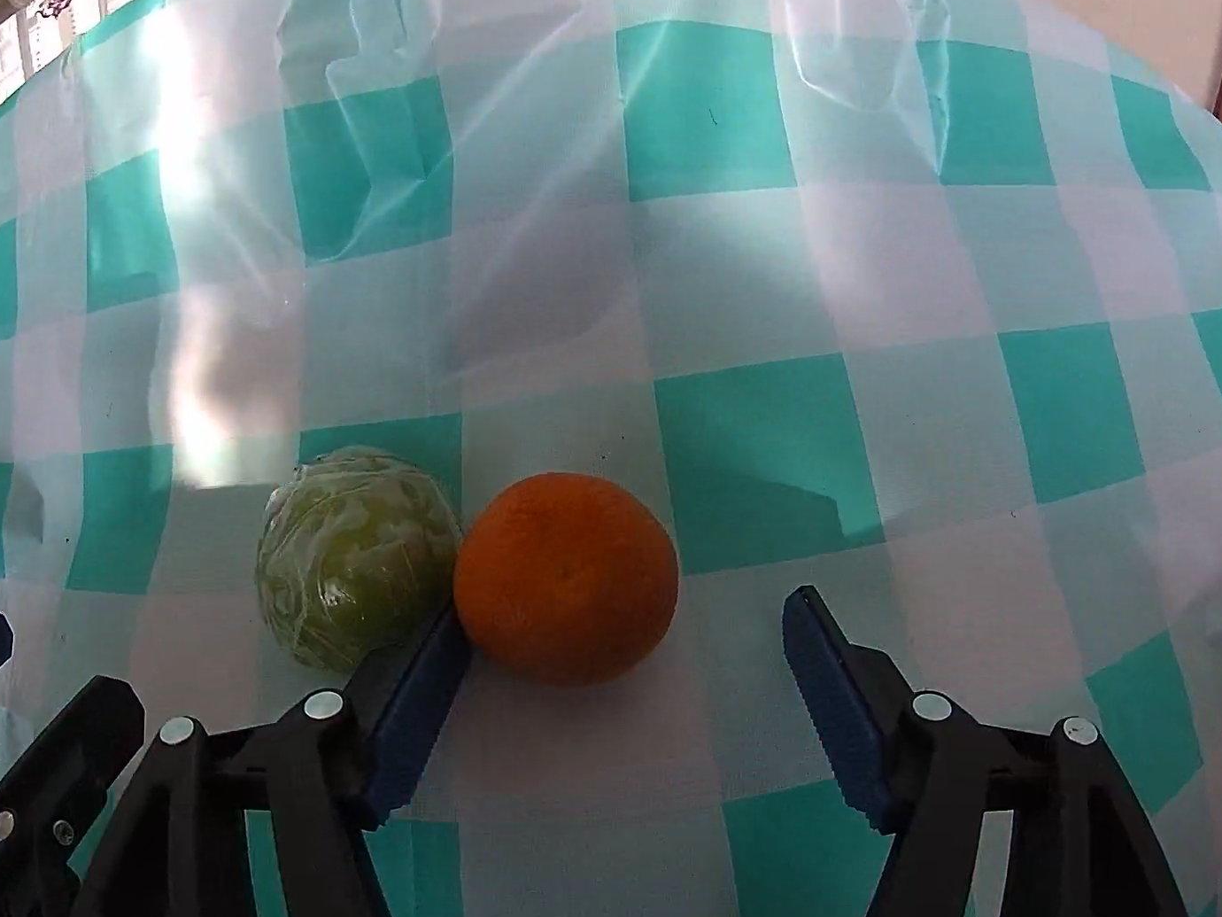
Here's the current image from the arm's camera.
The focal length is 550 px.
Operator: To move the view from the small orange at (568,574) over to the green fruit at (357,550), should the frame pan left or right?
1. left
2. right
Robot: 1. left
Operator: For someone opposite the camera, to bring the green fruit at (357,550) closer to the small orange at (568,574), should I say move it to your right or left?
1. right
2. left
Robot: 2. left
